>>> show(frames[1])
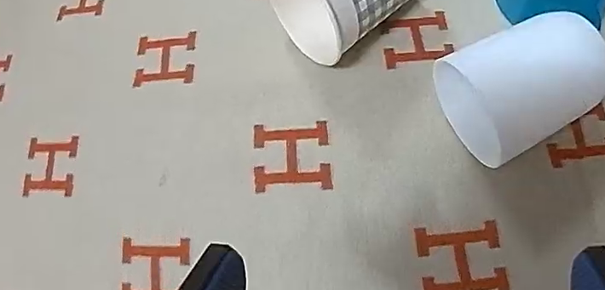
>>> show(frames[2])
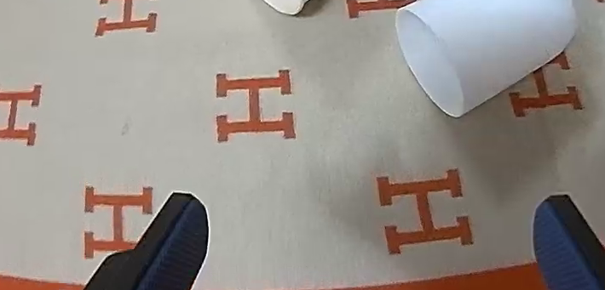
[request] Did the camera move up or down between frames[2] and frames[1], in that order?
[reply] Up.
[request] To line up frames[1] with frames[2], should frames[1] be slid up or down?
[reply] Up.
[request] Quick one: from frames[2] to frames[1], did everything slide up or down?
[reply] Down.
